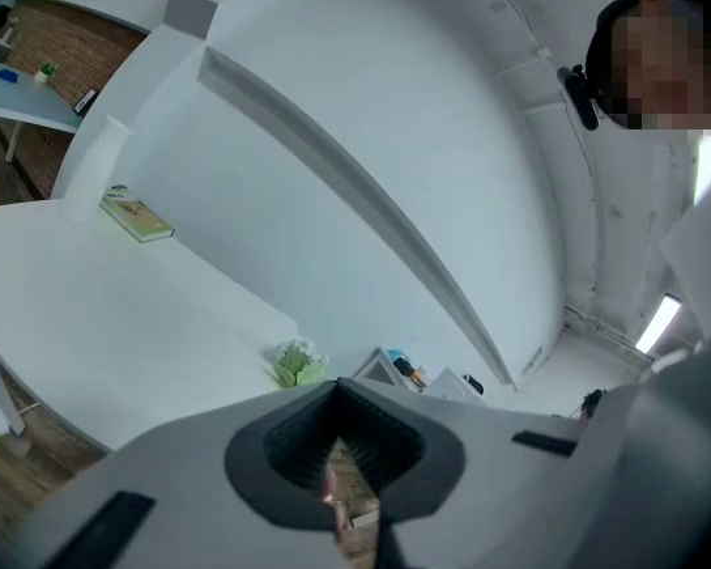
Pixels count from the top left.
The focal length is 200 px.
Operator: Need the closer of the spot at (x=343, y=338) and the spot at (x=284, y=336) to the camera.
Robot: The spot at (x=284, y=336)
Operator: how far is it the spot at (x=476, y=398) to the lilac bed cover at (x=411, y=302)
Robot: Not found
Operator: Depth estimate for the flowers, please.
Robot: 41.2 cm
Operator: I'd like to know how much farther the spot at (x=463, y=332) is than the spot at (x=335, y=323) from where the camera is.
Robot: 49.5 cm
